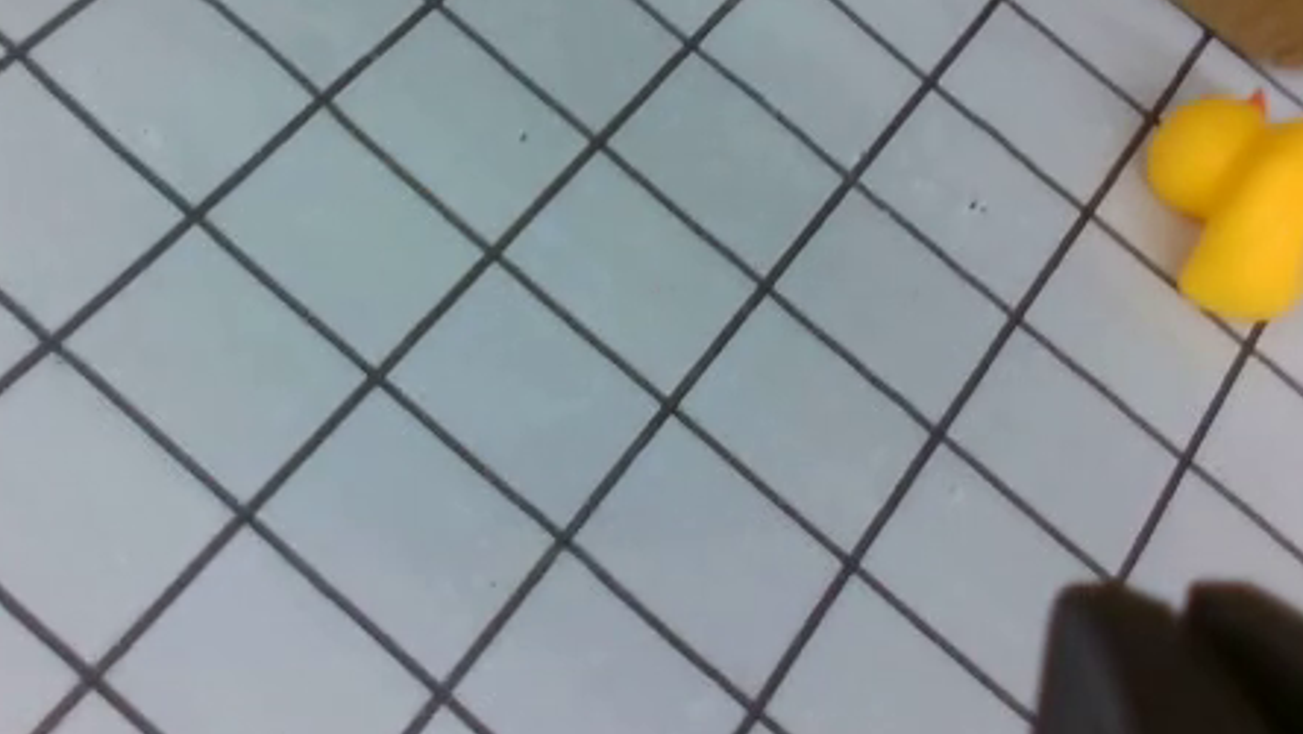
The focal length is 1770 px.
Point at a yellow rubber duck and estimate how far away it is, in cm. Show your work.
Position in the image: (1272, 186)
Endpoints: (1198, 303), (1273, 124)
Size in the image = √((1273 - 1198)² + (303 - 124)²) = 194 px
Physical size ≈ 4.4 cm
Depth = focal length × physical size / size in the image = 1770 × 4.4 / 194 = 40.1 cm
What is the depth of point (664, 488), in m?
0.357
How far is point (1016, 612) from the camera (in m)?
0.369
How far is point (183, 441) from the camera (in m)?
0.331
